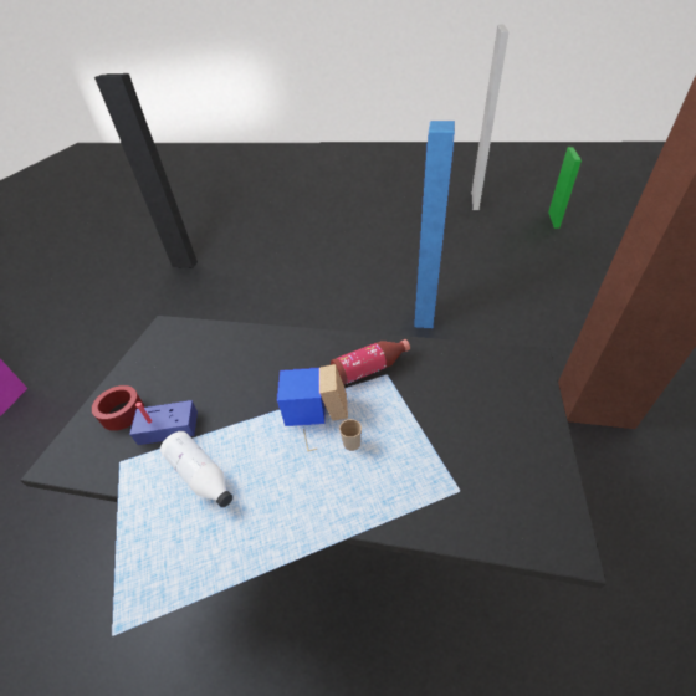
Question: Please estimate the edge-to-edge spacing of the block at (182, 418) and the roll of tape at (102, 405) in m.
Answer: 0.015

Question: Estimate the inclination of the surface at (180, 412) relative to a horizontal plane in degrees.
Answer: 0

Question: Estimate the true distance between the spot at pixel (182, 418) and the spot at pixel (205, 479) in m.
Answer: 0.197

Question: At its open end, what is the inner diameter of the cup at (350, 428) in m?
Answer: 0.045

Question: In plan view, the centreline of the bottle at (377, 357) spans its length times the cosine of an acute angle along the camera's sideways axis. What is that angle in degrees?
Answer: 26

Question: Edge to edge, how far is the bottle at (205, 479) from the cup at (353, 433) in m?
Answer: 0.247

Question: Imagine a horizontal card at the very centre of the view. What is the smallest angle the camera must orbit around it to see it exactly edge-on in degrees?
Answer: 43

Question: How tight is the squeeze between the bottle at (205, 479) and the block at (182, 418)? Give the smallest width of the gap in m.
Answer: 0.020

